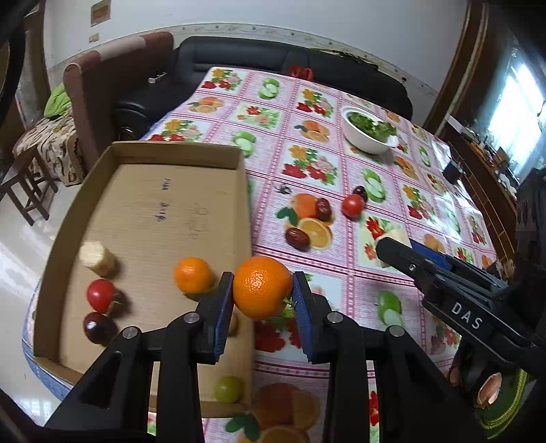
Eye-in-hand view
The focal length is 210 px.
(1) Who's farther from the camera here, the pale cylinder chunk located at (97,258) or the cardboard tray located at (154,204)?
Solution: The cardboard tray is deeper.
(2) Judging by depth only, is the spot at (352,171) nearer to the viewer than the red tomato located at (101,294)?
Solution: No
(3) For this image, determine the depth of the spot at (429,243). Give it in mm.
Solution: 280 millimetres or so.
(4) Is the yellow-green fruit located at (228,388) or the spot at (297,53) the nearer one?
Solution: The yellow-green fruit located at (228,388) is closest.
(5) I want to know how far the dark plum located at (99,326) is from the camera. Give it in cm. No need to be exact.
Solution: About 12 centimetres from the camera.
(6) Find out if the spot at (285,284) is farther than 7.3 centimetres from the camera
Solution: Yes
